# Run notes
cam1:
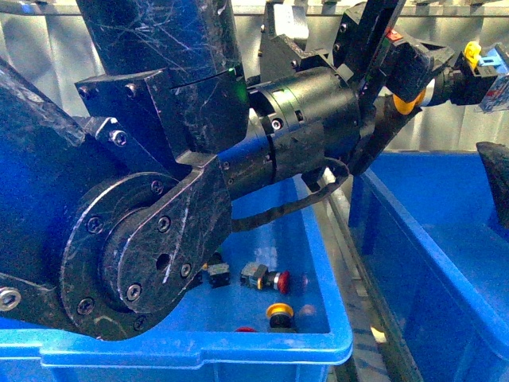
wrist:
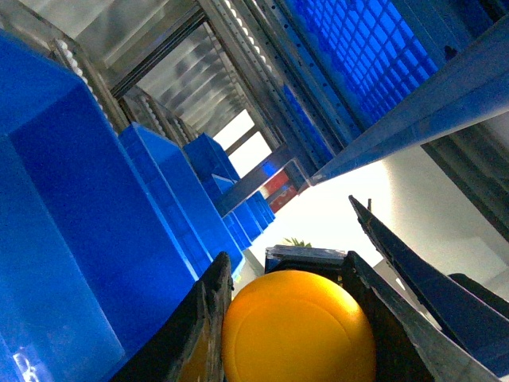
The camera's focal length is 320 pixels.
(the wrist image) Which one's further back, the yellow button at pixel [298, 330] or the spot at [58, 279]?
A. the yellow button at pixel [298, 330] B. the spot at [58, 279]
B. the spot at [58, 279]
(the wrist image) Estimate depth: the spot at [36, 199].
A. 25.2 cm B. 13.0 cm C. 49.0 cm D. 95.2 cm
C. 49.0 cm
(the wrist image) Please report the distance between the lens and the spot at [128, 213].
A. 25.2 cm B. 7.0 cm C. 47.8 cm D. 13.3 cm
C. 47.8 cm
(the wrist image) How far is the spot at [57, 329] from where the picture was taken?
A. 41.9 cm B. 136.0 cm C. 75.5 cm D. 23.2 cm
A. 41.9 cm
